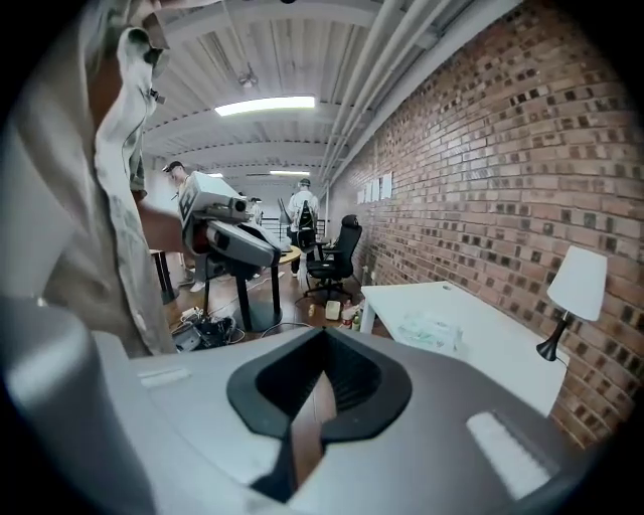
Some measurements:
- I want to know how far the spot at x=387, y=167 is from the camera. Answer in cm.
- I'd estimate 148.0 cm.
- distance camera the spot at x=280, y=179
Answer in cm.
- Estimated at 432.1 cm.
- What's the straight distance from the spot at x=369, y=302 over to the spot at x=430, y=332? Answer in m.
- Best guess: 0.295 m.
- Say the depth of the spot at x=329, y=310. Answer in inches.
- Close to 62.7 in.
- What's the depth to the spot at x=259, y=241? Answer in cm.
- Approximately 17.0 cm.
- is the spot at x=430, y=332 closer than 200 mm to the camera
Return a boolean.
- False
